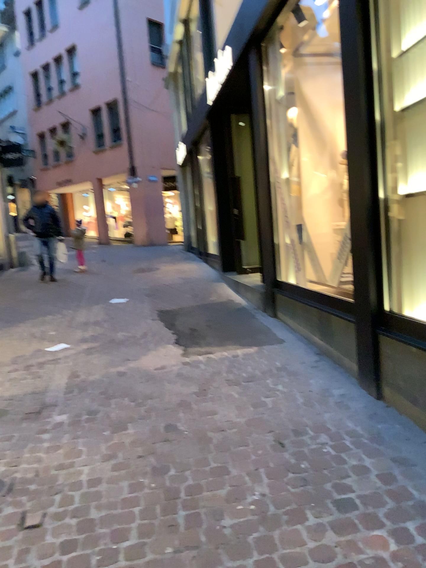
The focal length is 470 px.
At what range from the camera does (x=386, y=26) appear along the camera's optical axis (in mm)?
2795

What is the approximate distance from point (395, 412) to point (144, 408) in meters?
1.57

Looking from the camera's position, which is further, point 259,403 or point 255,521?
point 259,403

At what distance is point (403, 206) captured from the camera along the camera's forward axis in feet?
9.06

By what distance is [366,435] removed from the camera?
2500 millimetres

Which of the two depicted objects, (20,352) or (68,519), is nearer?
(68,519)

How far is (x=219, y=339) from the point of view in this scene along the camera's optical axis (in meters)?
4.45

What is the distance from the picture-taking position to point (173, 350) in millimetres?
4301

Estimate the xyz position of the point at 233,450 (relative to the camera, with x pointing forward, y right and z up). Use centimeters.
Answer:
(247, 11, -91)

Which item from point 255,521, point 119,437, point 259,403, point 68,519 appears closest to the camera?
point 255,521

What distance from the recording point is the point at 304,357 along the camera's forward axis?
387cm

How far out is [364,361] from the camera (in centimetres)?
288

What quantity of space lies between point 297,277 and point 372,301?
1815 millimetres

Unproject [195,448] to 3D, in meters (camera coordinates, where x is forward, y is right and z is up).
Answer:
(2.53, -0.09, -0.92)

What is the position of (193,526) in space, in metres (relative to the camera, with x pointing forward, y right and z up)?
(1.91, -0.08, -1.01)

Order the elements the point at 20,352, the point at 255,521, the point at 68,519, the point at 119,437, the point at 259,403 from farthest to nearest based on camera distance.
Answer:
1. the point at 20,352
2. the point at 259,403
3. the point at 119,437
4. the point at 68,519
5. the point at 255,521

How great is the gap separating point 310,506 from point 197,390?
1483 mm

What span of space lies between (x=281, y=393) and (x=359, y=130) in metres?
1.74

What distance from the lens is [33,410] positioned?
325 centimetres

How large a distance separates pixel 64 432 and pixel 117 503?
907 mm

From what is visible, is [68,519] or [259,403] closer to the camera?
[68,519]

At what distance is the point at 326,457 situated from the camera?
231 centimetres

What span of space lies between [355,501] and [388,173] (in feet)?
6.07
